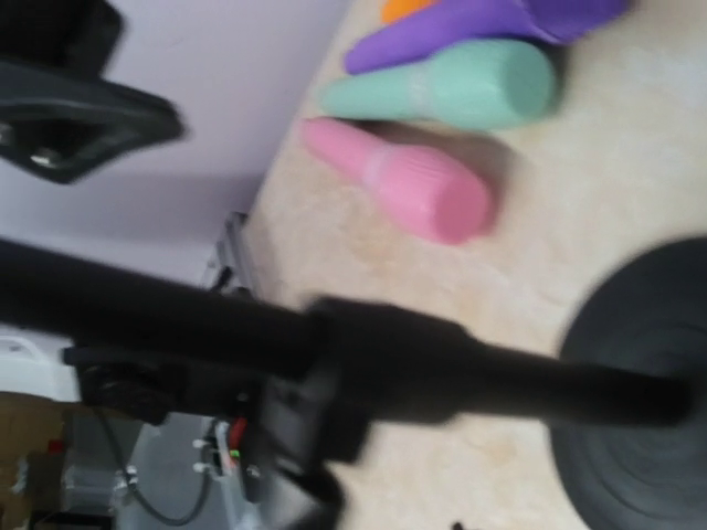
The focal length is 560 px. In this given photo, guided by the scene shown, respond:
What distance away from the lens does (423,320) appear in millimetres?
104

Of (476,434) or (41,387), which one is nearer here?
(476,434)

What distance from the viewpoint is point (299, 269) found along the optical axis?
44.8 cm

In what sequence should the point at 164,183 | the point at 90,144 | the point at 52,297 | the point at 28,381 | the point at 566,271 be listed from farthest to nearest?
the point at 164,183
the point at 28,381
the point at 566,271
the point at 90,144
the point at 52,297

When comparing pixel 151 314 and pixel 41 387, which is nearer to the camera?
pixel 151 314

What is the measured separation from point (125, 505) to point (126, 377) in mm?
461

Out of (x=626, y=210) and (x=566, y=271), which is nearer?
(x=626, y=210)

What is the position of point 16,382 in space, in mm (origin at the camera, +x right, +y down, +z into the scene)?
(-241, 85, 369)

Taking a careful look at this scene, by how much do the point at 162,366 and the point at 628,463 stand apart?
327 mm

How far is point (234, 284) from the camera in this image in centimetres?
55.3

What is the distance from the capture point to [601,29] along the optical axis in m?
0.235

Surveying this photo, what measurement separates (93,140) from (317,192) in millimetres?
293

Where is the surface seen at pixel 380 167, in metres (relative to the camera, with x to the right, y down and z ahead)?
(0.017, -0.052, 0.294)

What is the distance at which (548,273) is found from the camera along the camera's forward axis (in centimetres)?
23.7

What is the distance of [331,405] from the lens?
90 millimetres

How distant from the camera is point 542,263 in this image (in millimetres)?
241

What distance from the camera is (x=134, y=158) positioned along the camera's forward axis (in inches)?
21.62

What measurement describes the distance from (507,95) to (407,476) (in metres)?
0.195

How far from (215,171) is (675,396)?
512mm

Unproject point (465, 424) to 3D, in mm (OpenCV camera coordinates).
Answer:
(56, 76, 259)

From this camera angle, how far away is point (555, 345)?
0.740ft

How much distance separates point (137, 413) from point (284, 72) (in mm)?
340

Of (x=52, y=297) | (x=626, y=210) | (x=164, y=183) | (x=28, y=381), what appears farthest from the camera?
(x=164, y=183)
